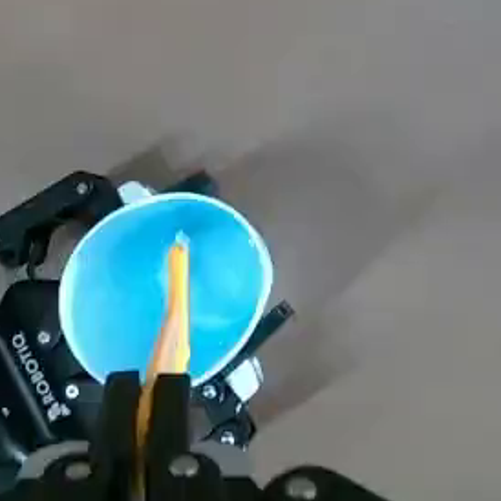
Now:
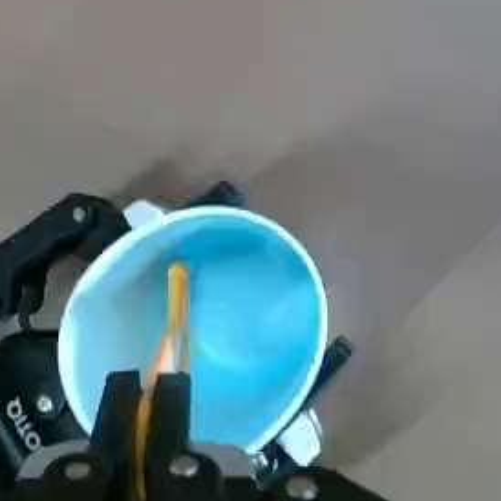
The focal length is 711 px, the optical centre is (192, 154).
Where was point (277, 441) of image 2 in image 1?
[223, 377]
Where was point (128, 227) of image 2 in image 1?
[121, 203]
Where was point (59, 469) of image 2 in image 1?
on the gripper
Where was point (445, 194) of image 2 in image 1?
[381, 196]
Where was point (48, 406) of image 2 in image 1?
[47, 339]
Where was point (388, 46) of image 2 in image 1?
[346, 70]
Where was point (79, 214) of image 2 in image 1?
[82, 188]
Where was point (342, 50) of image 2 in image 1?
[309, 69]
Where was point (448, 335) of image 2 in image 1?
[373, 310]
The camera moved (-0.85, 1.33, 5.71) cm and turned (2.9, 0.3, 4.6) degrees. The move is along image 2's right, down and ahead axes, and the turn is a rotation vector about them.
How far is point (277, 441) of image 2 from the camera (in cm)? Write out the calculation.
Same point in image 1: (223, 377)
Lens distortion: small
Without the rotation = (223, 377) rotated by (-2.9, -0.3, -4.6) degrees = (239, 414)
Shift in x = 239 − 277 = -38 px
Pixels from centre = 239 − 192 = 47 px
Depth = (focal length × move right − pixels from centre × move ahead) / shift = (711 × (-0.85) − 47 × 5.71) / (-38) = (-604.35 − 268.37) / (-38) = -872.72 / (-38) = 23.0 cm
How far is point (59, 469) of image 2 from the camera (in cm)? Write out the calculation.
Same point in image 1: it moves with the camera, so can't triangulate
Depth by eye ≈ 10.8 cm
